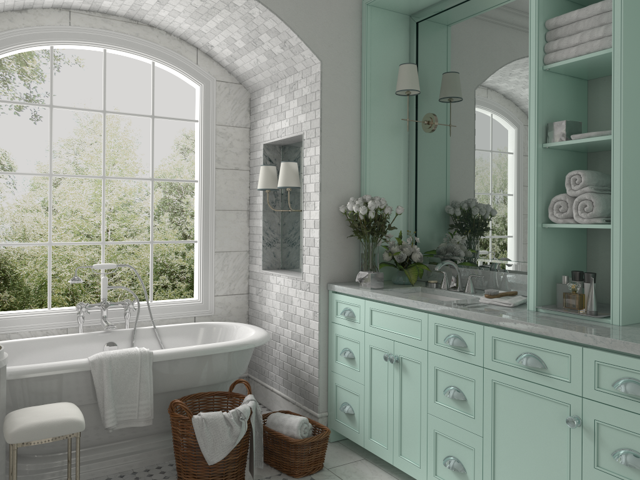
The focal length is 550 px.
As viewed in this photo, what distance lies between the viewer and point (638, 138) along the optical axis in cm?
254

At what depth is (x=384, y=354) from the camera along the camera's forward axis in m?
3.39

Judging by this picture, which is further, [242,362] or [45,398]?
[242,362]

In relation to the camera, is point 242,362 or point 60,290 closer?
point 242,362

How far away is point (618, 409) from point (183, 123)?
8852mm

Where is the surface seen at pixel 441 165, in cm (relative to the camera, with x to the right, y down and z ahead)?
(89, -37, 406)

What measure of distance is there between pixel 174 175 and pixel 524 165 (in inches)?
293

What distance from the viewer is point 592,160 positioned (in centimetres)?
306

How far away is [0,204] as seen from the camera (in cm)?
841

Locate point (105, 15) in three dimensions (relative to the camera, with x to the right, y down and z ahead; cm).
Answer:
(-169, -159, 436)

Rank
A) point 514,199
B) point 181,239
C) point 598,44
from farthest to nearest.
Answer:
point 181,239
point 514,199
point 598,44

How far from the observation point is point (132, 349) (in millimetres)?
3436

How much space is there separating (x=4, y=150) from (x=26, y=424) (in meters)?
6.94

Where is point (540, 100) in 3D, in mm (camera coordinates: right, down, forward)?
(1145, -600, 2870)

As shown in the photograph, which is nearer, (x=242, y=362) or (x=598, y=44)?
(x=598, y=44)

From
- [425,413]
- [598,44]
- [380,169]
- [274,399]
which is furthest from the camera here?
[274,399]

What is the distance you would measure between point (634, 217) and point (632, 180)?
168 millimetres

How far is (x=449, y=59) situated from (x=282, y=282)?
6.95ft

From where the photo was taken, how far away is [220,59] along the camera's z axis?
4769 millimetres

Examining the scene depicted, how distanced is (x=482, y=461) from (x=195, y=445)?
1562 millimetres

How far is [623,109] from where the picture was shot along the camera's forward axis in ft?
8.13

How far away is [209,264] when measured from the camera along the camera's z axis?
481 centimetres

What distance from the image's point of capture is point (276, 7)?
3805mm
